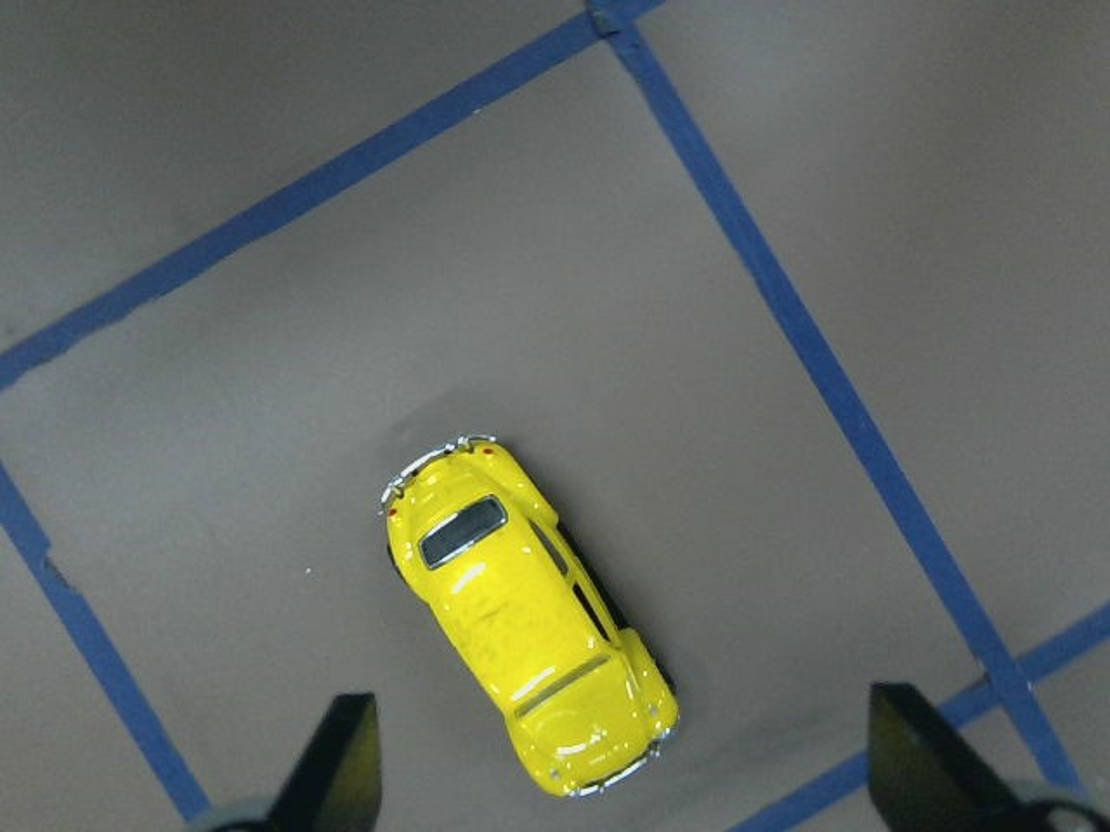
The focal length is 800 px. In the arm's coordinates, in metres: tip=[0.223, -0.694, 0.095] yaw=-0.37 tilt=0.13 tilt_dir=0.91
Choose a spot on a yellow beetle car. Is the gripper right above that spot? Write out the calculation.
Yellow beetle car: pixel (479, 545)
Where the gripper would land: (594, 633)
Offset right in the image ≈ -0.032 m
Offset up in the image ≈ 0.025 m
Image right, in the arm's axes = (cos(yaw), sin(yaw)) = (cos(-0.37), sin(-0.37)) = (0.932, -0.362)
Image up, in the arm's axes = (-sin(yaw), cos(yaw)) = (0.362, 0.932)
Move = offset right * image right + offset up * image up = -0.032 * (0.932, -0.362) + 0.025 * (0.362, 0.932) = (-0.021, 0.035) m
New position = tip + move = (0.223, -0.694) + (-0.021, 0.035) = (0.202, -0.659) m
Distance to move = sqrt((-0.021)^2 + 0.035^2) = 0.041 m
Lined up (within 0.02 m)? 0.041 >= 0.02, so no
